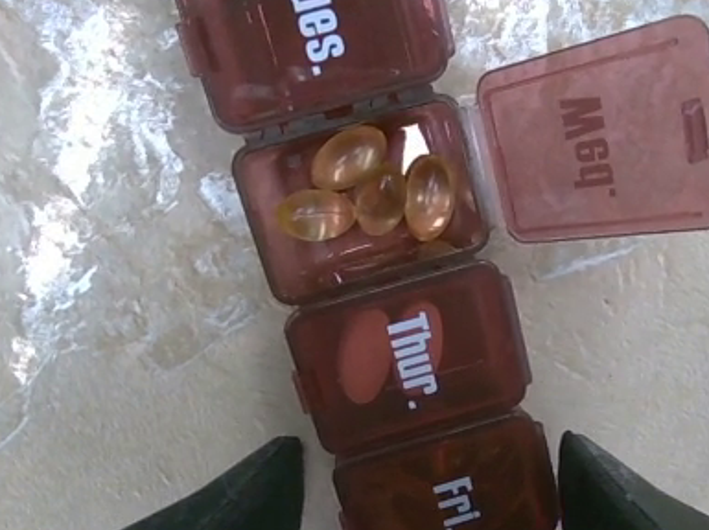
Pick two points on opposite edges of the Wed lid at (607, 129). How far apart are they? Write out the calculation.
Actual span: about 2.7 cm
Endpoints: (586, 43), (634, 232)
Span in pixels = sqrt((634 - 586)^2 + (232 - 43)^2) = 195 px
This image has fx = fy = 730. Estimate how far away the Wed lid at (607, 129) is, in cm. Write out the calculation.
Distance = focal length * actual span / span in pixels = 730 * 2.7 / 195 = 10.1 cm
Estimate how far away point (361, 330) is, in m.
0.12
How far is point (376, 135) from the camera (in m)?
0.12
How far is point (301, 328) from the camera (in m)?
0.12
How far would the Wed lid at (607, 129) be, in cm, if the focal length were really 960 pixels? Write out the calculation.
Distance = focal length * actual span / span in pixels = 960 * 2.7 / 195 = 13.3 cm
